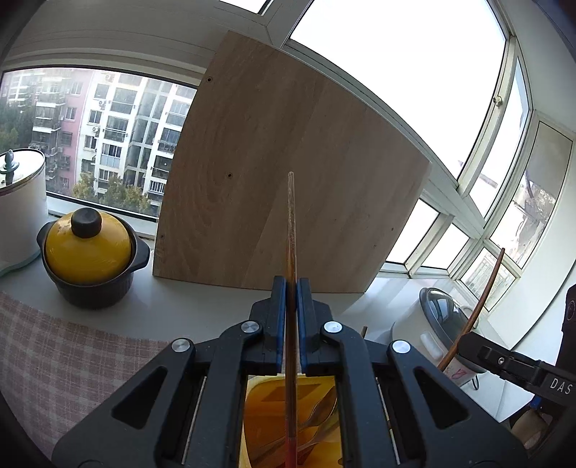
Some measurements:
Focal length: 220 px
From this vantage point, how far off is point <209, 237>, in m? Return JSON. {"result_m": 0.344}
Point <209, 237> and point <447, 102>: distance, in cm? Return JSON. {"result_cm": 80.6}
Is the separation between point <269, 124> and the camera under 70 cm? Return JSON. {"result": true}
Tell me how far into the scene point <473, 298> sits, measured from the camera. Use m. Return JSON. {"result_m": 1.106}
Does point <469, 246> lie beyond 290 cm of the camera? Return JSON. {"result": false}
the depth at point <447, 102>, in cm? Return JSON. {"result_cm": 51.1}
